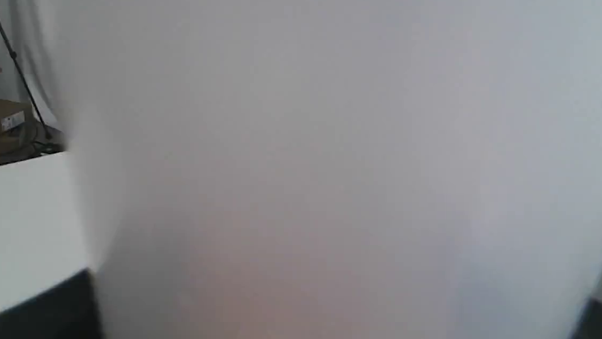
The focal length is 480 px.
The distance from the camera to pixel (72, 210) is 70.1 centimeters.
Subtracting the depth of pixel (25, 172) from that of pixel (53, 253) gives -14.7 centimeters.
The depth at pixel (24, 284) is 55.6 centimeters.
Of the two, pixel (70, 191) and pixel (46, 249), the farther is pixel (70, 191).
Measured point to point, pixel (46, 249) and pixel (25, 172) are 20.7 centimeters apart.
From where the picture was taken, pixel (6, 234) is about 62.1 centimeters away.
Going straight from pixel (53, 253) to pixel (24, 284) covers 6.2 centimeters.
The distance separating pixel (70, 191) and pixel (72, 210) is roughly 5.2 centimeters.
